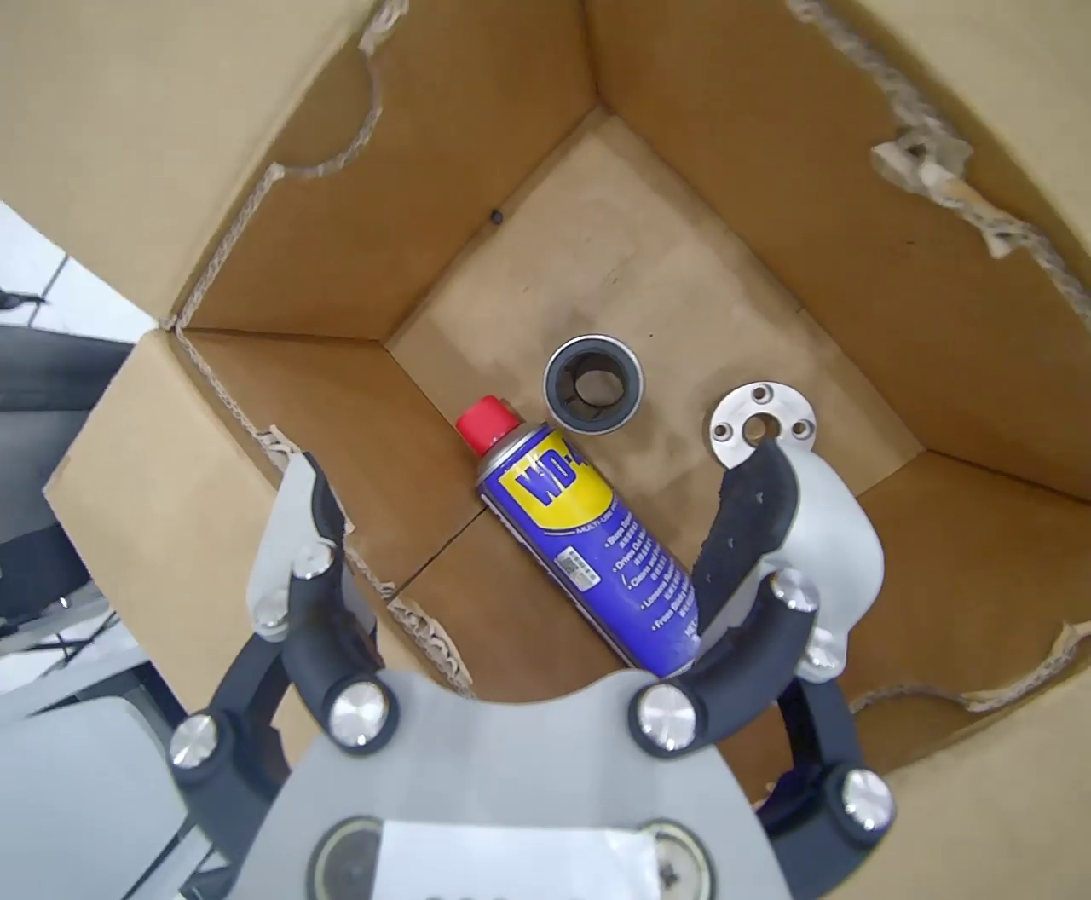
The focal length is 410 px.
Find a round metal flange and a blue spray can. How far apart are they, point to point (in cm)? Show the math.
Round metal flange: pixel (763, 426), depth ≈ 24.0 cm
Blue spray can: pixel (588, 545), depth ≈ 22.7 cm
Offset in the image plane ≈ 12.7 cm
Depth offset = 24.0 - 22.7 = 1.3 cm
Total distance = sqrt(offset in the image plane^2 + depth offset^2) = sqrt(12.7^2 + 1.3^2) = 12.8 cm
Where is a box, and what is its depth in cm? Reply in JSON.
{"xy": [724, 128], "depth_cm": 16.5}
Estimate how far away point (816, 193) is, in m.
0.15
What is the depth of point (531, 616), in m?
0.22
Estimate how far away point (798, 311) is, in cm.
23.6
